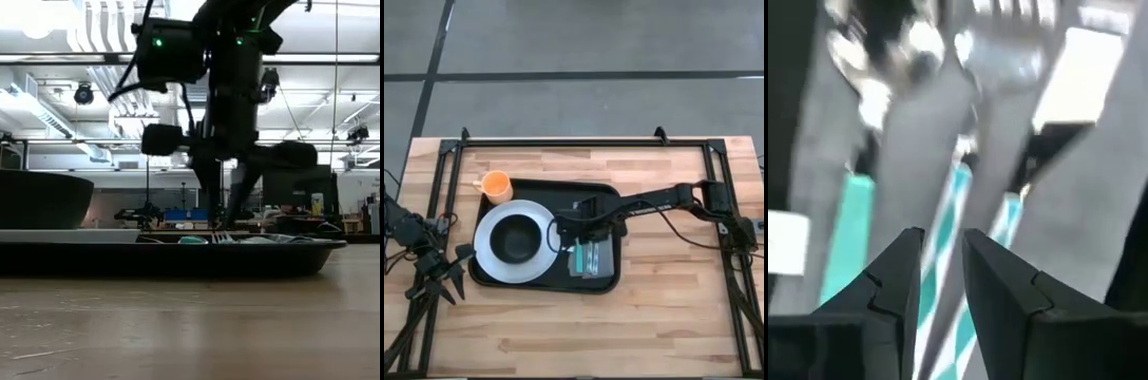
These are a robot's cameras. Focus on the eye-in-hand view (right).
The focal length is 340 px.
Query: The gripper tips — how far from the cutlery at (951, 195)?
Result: About 26 millimeters
